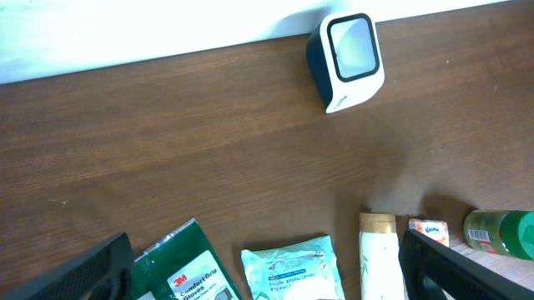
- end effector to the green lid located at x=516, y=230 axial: 8.0 in.
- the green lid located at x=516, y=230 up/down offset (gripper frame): Down 7.1 in.
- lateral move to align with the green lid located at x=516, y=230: Right 13.0 in.
